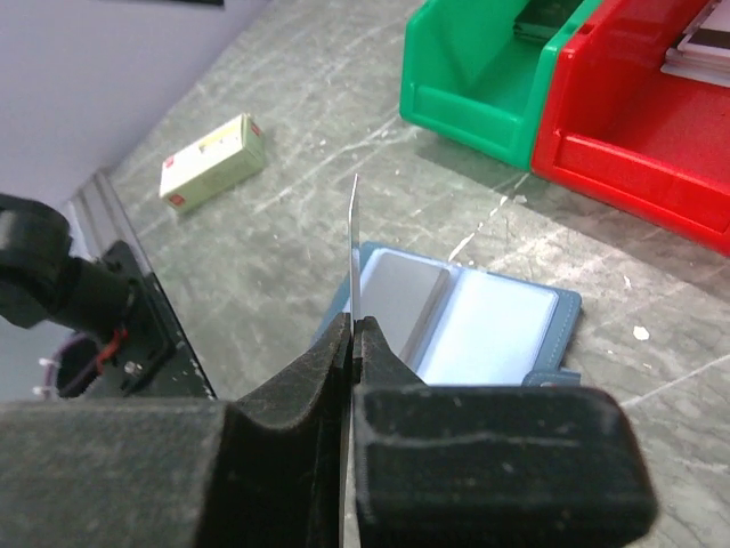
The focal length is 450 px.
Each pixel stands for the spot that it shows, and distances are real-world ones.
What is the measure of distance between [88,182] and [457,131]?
57.2 centimetres

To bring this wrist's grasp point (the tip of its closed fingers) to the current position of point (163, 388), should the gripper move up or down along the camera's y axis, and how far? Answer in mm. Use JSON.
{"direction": "down", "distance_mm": 82}

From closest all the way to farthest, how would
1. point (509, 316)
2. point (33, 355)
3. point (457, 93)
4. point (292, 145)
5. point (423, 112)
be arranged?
point (509, 316) → point (423, 112) → point (457, 93) → point (292, 145) → point (33, 355)

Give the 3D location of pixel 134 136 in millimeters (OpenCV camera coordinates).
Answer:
(-342, -192, 634)

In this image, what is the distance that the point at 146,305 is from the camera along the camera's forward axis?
0.423 meters

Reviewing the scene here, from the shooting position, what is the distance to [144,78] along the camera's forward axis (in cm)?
60.2

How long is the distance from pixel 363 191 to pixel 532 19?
18.4 cm

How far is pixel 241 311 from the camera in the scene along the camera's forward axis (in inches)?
14.78

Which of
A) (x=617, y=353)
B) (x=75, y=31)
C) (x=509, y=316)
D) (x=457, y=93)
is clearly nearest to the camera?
(x=617, y=353)

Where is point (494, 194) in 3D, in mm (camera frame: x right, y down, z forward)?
(83, -52, 308)

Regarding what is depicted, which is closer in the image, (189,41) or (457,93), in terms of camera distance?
(457,93)

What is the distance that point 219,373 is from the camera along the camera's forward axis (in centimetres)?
35.5

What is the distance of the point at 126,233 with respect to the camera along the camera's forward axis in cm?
52.3

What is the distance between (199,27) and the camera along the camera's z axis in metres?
0.607

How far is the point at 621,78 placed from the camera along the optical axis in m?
0.263

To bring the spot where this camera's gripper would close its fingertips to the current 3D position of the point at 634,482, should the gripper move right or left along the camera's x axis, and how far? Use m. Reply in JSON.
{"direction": "right", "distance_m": 0.021}

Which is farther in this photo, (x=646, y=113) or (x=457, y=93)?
(x=457, y=93)

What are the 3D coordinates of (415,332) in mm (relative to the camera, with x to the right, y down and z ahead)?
(26, 39, 281)

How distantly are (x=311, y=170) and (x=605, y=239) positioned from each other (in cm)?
25.7

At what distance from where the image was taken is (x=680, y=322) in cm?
22.3

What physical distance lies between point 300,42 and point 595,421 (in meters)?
0.582

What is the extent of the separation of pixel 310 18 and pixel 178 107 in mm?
219

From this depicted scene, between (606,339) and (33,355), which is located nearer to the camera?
(606,339)

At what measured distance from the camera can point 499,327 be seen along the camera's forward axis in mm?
260

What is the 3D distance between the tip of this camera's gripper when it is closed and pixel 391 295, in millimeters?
151

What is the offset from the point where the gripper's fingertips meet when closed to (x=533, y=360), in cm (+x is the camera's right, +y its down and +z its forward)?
(8.9, 3.1, 9.2)

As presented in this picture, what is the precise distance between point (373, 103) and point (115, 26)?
38.2 cm
